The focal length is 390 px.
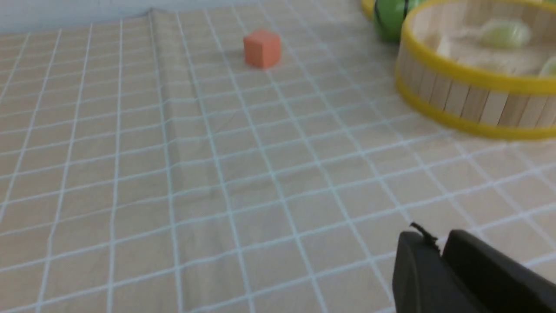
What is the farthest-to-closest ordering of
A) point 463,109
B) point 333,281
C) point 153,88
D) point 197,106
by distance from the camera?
point 153,88, point 197,106, point 463,109, point 333,281

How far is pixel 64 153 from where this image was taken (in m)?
0.41

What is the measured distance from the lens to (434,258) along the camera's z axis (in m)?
0.10

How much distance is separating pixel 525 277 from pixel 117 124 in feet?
1.43

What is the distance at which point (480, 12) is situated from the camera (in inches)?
20.94

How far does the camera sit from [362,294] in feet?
0.91

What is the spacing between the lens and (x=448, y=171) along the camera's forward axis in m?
0.37

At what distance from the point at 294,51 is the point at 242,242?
0.35m

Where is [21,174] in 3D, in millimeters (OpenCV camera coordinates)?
(-254, 13, 387)

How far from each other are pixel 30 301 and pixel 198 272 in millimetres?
119

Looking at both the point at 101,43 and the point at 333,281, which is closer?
the point at 333,281

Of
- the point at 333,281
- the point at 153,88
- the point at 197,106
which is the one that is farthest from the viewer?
the point at 153,88

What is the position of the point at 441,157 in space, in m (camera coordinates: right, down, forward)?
(0.159, -0.004, 0.388)

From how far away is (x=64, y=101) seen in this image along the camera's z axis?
0.49 m

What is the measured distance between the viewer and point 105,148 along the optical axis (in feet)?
1.36

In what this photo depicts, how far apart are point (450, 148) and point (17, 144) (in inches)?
17.93

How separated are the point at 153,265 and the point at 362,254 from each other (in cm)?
16.1

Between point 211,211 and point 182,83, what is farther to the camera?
point 182,83

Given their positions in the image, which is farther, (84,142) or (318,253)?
(84,142)

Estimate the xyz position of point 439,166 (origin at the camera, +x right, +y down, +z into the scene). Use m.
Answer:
(0.153, 0.005, 0.377)

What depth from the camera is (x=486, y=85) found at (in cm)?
37.5

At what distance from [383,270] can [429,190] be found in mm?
101

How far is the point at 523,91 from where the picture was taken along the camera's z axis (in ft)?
1.20
